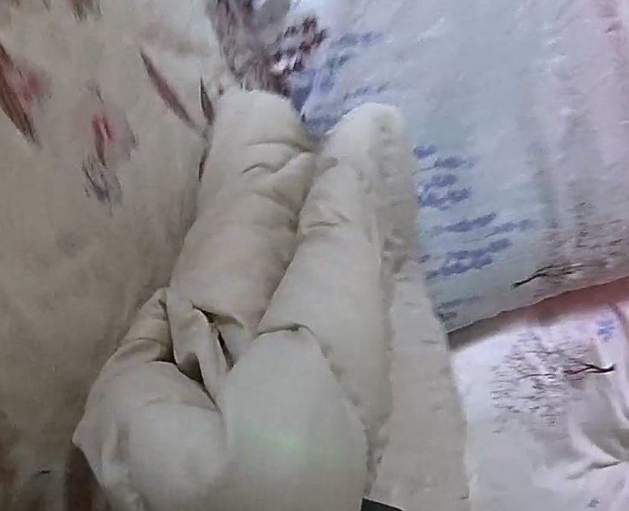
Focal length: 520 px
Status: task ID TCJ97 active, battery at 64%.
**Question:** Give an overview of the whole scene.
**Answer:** Padded cream fabric is folded into puffy, rounded shapes in the middle of the view. To the left is beige cloth with reddish and dark floral marks, and to the right is pale, pillow-like bedding with blue and dark plant prints. A small dark piece of something shows at the bottom edge.

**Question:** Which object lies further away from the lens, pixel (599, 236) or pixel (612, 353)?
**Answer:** Pixel (612, 353).

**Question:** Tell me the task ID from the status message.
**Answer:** TCJ97

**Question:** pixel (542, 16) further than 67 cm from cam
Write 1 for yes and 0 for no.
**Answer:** 0

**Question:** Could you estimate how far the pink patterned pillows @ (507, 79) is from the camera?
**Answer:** 32.8 cm.

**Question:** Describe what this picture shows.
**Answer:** A bunched-up piece of padded cream fabric lies on soft bedding printed with flowers and plants.

